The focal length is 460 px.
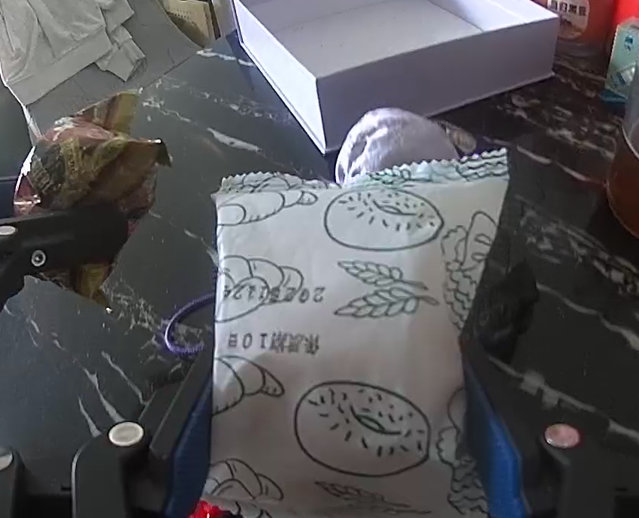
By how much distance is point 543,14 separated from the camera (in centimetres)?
32.2

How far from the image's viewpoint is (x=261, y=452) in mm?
93

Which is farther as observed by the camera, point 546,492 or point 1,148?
point 1,148

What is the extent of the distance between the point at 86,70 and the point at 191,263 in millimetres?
857

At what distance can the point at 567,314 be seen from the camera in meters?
0.220

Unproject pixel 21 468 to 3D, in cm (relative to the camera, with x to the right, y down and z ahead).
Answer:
(-5.6, 4.0, 6.7)

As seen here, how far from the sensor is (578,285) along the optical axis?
22.9 centimetres

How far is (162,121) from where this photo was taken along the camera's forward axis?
382 mm

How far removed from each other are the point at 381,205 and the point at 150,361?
0.181 metres

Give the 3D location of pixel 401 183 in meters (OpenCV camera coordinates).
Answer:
(0.021, -0.019, 0.114)

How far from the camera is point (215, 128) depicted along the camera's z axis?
36.3 cm

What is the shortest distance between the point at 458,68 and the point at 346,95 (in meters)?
0.093

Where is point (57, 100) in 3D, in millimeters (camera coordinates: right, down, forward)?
(-577, -331, 847)

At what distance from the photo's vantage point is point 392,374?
0.299 feet

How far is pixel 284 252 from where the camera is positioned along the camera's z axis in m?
0.109

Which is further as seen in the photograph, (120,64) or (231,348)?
(120,64)

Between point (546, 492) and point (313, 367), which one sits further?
point (313, 367)

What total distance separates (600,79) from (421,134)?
0.263 metres

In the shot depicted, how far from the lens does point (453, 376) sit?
3.67 inches

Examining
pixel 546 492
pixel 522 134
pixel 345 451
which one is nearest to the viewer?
pixel 546 492

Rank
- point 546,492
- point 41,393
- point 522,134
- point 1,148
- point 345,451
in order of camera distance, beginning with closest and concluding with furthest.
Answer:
point 546,492
point 345,451
point 41,393
point 522,134
point 1,148

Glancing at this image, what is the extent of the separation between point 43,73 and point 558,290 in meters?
1.012
